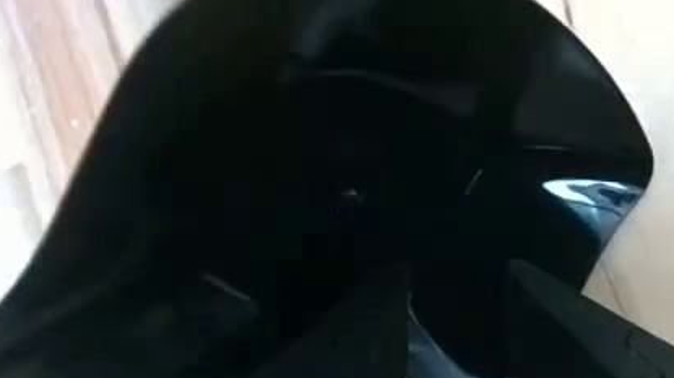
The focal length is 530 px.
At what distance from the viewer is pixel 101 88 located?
0.138 m

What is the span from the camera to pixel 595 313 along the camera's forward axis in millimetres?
75

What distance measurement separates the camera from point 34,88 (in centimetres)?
14.4

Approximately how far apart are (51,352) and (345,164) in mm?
76

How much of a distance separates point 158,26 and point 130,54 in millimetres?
11

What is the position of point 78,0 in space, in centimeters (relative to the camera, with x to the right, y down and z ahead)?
(-6.4, -4.7, 14.2)

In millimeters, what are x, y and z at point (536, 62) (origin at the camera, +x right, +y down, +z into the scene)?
(41, -26, 103)

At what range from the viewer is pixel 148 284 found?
0.411 ft

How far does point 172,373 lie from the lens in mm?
122

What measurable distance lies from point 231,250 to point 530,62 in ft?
0.252

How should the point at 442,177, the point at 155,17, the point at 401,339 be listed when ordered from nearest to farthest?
the point at 401,339, the point at 442,177, the point at 155,17

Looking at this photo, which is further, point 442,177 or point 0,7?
point 0,7

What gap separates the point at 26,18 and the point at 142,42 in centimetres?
3.7

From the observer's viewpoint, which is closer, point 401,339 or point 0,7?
point 401,339

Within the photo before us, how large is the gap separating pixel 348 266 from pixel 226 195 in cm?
3.2

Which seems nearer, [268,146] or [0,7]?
[268,146]

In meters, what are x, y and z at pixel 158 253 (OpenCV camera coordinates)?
(-0.040, 0.015, 0.126)

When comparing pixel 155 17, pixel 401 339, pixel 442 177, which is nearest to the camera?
pixel 401 339

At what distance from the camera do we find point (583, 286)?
0.328ft

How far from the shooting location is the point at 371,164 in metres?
0.113

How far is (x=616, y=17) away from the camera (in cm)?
10.2

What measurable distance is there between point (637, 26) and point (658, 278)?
0.051 m

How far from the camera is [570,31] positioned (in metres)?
0.102
